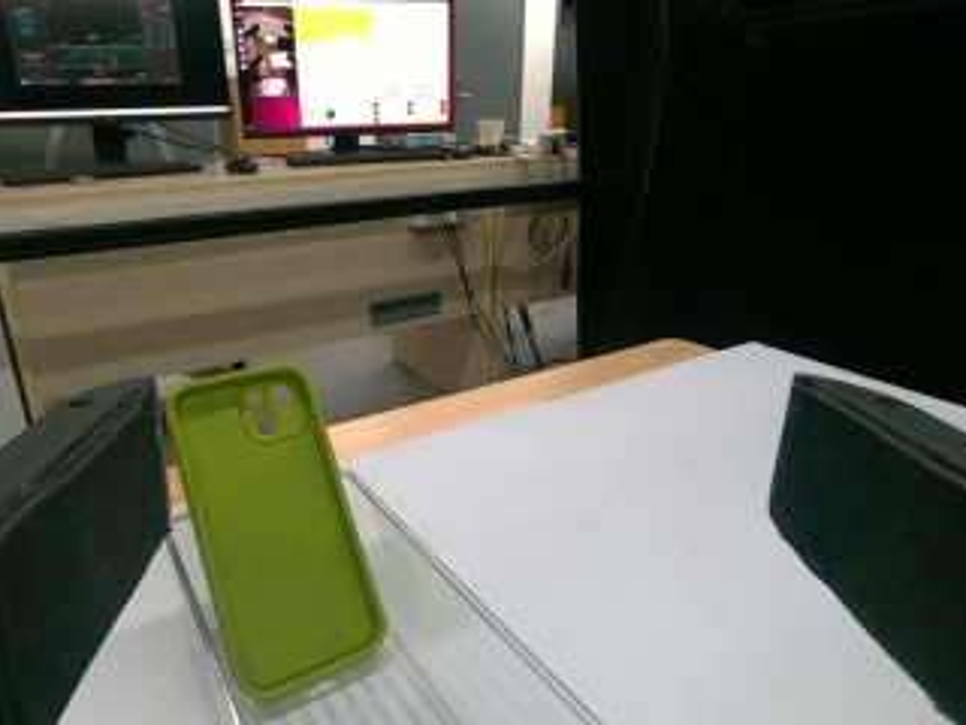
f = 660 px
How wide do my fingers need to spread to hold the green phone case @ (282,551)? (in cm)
7.5 cm or so.
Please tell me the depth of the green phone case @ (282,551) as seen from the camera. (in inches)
The green phone case @ (282,551) sits about 12.6 in away.
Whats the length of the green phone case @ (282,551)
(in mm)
I'd say 154 mm.
